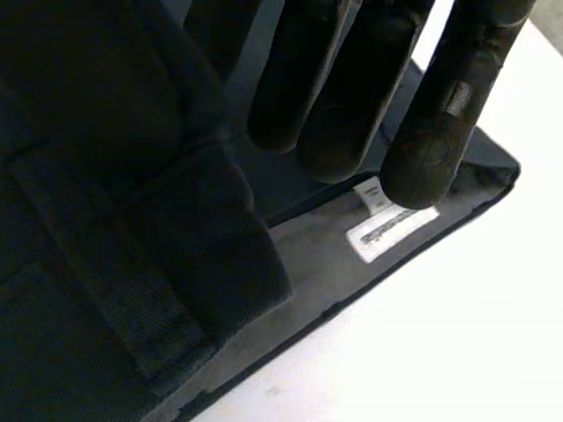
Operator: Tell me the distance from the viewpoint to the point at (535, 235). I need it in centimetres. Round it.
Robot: 34cm
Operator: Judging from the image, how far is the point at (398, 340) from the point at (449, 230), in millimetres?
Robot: 83mm
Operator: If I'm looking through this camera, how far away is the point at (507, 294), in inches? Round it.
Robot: 11in
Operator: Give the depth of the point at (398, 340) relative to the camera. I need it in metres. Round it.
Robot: 0.23m
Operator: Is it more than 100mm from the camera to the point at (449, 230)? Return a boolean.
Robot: true
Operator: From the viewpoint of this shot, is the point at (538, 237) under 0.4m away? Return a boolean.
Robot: true
